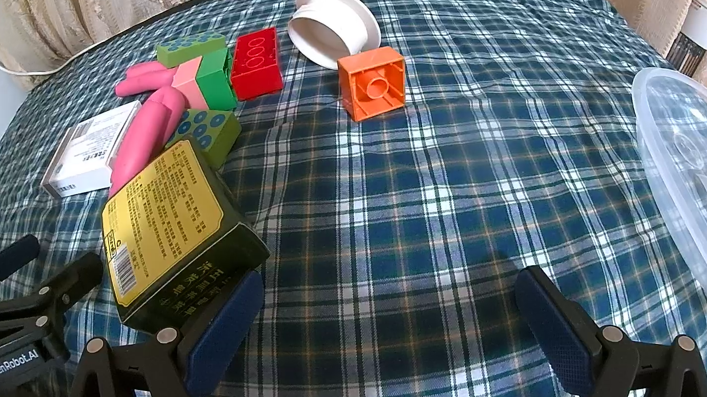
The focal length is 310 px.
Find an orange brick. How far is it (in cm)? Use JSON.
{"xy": [370, 77], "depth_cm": 15.0}
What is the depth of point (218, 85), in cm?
16.1
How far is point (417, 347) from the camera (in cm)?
9.9
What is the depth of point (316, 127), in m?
0.163
